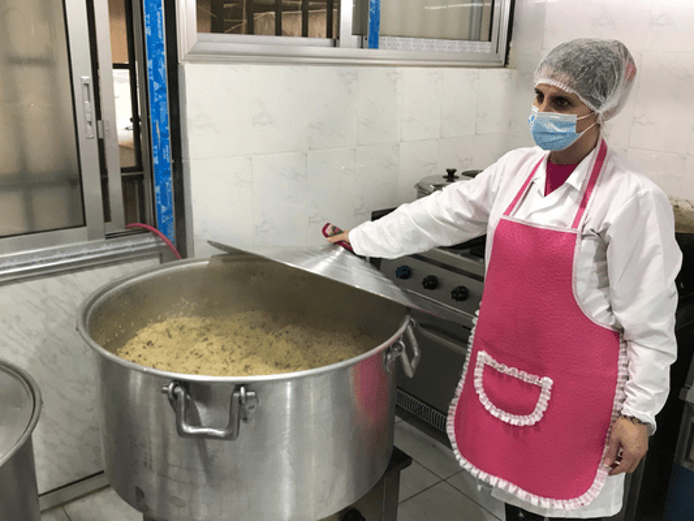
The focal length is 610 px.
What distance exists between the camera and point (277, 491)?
1255 mm

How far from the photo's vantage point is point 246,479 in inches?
48.3

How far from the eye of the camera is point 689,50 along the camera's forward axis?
6.67 feet

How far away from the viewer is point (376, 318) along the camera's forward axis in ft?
5.68

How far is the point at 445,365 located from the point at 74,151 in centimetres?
137

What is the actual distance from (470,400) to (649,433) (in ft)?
1.24

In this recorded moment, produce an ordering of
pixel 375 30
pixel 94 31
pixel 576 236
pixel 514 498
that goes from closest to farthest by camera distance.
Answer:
pixel 576 236 → pixel 514 498 → pixel 94 31 → pixel 375 30

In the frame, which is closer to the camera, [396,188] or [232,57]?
[232,57]

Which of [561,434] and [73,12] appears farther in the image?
[73,12]

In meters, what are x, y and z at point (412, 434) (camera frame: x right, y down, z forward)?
(0.26, 0.69, 2.40)

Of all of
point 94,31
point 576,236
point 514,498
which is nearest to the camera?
point 576,236

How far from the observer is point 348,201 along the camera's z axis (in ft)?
7.30

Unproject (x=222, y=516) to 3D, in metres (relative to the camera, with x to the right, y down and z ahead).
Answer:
(-0.26, 0.53, 1.25)

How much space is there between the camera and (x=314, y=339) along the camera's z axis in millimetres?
1784

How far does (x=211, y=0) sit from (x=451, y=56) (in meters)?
1.00

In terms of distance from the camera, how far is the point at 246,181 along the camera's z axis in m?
1.94

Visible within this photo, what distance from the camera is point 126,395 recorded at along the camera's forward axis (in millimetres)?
1233

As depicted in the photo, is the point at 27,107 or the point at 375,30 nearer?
the point at 27,107

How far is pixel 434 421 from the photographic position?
2218 mm

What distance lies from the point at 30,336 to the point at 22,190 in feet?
1.39

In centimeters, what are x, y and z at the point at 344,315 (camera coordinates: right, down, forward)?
(-1, 17, 182)

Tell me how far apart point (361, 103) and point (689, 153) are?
113 cm

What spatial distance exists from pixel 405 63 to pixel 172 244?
43.1 inches
